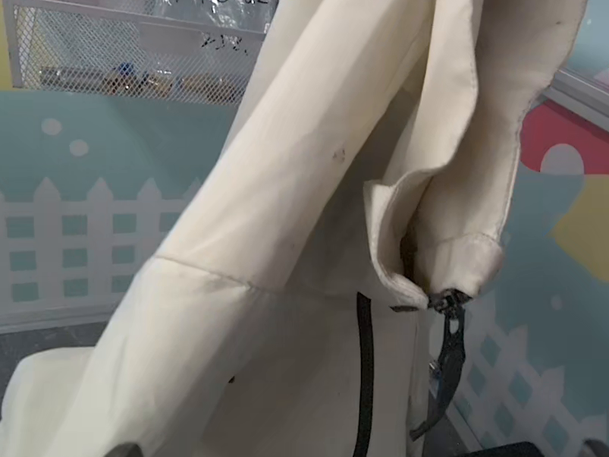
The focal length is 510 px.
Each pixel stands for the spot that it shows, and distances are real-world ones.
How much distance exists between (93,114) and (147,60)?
0.188m

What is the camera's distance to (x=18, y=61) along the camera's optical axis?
45.5 cm

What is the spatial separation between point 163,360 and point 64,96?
21.59 inches

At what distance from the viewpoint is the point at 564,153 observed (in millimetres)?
533

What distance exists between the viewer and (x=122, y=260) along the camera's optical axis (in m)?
0.764

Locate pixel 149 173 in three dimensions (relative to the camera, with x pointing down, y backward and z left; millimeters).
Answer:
(-72, -708, 202)

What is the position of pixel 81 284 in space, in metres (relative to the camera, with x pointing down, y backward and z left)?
(0.070, -0.764, 0.307)

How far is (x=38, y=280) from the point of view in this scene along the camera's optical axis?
2.426 feet

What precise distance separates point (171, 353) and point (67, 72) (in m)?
0.392

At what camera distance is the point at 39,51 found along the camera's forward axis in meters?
0.456

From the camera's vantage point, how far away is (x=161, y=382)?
6.40 inches

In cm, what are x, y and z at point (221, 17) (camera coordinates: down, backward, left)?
(-20.9, -53.9, 8.4)

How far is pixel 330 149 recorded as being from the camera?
0.174 metres

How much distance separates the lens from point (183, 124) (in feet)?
2.250

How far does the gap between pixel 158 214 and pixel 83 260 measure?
11.3 centimetres

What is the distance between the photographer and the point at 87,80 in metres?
0.485
